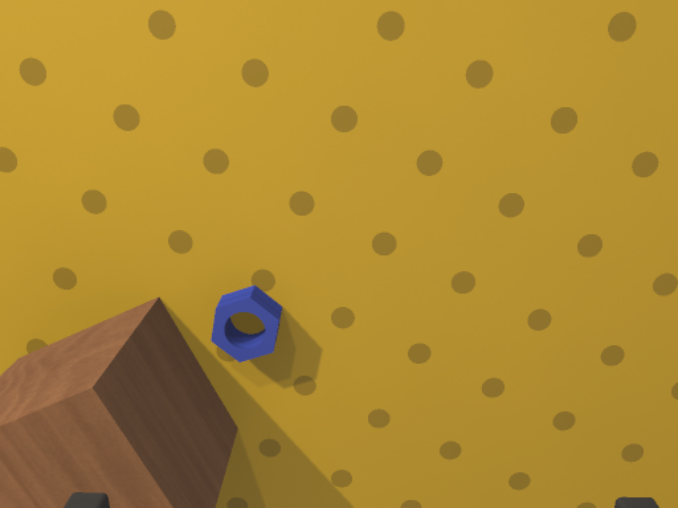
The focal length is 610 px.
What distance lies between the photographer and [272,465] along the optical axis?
179 millimetres

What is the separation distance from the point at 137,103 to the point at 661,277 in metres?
0.137

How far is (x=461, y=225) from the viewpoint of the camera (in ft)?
0.504

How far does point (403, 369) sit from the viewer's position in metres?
0.167

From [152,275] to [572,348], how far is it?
0.370 ft

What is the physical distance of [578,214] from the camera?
0.500 feet

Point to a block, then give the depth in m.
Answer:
(114, 420), 0.122 m

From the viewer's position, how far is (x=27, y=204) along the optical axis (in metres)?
0.154

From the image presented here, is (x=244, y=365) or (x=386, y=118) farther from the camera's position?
(x=244, y=365)

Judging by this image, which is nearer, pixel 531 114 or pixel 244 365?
pixel 531 114

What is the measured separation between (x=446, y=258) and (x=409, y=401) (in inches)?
1.69

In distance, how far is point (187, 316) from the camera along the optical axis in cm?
16.3

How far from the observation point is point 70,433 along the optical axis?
0.123 meters

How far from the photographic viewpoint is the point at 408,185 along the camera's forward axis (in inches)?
5.93

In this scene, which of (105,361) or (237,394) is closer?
(105,361)

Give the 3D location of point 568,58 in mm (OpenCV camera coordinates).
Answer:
(52, -45, 140)

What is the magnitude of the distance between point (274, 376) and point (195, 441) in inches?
1.14

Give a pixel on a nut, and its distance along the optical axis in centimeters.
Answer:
(240, 339), 16.1 centimeters

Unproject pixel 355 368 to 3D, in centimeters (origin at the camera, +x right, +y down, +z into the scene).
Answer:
(0.5, 3.1, 16.8)
